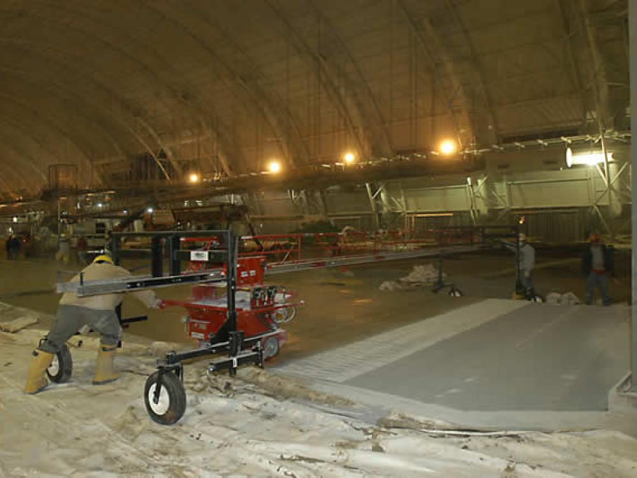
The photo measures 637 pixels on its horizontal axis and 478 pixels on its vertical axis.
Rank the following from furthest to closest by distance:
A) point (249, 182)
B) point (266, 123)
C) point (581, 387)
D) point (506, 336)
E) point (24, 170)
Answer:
point (24, 170)
point (266, 123)
point (249, 182)
point (506, 336)
point (581, 387)

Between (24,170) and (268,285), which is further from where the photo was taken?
(24,170)

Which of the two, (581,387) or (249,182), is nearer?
(581,387)

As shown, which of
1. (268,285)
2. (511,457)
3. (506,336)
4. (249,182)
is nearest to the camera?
(511,457)

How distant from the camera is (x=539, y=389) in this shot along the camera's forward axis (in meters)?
5.41

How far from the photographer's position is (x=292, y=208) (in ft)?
116

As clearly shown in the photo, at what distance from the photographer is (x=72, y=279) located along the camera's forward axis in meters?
5.18

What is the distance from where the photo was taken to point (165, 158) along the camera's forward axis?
40.5 meters

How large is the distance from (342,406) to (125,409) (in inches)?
85.9

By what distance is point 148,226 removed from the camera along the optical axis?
27000 millimetres

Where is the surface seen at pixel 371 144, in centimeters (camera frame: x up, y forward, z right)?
(574, 2948, 323)

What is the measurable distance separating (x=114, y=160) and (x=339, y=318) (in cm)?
4005

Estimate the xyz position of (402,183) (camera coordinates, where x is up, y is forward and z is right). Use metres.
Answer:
(3.36, 29.62, 5.10)

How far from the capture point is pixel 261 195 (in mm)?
37406

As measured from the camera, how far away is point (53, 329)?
529cm

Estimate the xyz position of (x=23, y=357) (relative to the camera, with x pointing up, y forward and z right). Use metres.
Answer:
(-1.67, 6.83, -4.15)

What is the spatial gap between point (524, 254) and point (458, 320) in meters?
4.28

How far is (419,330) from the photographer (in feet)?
28.2

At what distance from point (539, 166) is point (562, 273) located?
17.9ft

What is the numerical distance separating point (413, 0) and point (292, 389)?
21650mm

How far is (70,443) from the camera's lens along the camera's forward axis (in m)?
4.07

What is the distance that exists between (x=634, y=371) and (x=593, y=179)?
70.9 feet
